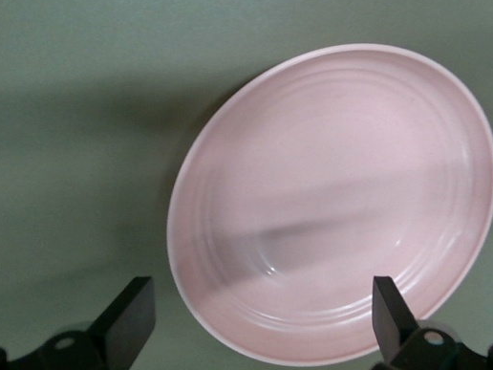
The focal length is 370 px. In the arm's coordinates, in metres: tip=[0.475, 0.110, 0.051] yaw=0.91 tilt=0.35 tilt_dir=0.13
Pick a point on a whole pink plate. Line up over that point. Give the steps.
Whole pink plate: pixel (345, 171)
Where the gripper would land: (246, 225)
Gap right in the image ≈ 0.062 m
Gap up in the image ≈ 0.025 m
Image right, in the arm's axes = (cos(yaw), sin(yaw)) = (cos(0.91), sin(0.91)) = (0.614, 0.790)
Image up, in the arm's axes = (-sin(yaw), cos(yaw)) = (-0.790, 0.614)
Move = gap right × image right + gap up × image up = 0.062 × (0.614, 0.790) + 0.025 × (-0.790, 0.614) = (0.018, 0.064) m
New position = tip + move = (0.475, 0.110) + (0.018, 0.064) = (0.493, 0.174) m
Distance to move = √(0.018² + 0.064²) = 0.066 m
Lined up before the move (within 0.02 m)? 0.066 ≥ 0.02, so no
